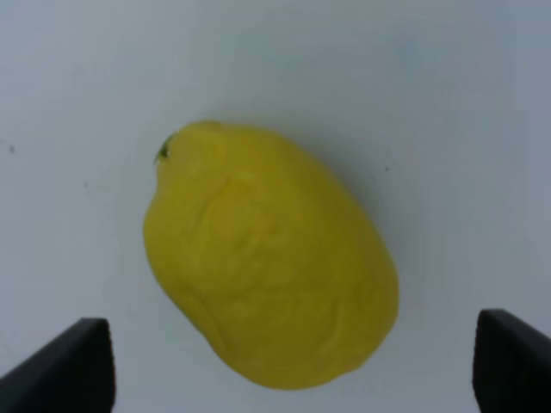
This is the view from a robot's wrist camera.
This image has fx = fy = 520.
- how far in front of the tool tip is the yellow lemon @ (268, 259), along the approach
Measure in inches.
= 1.1
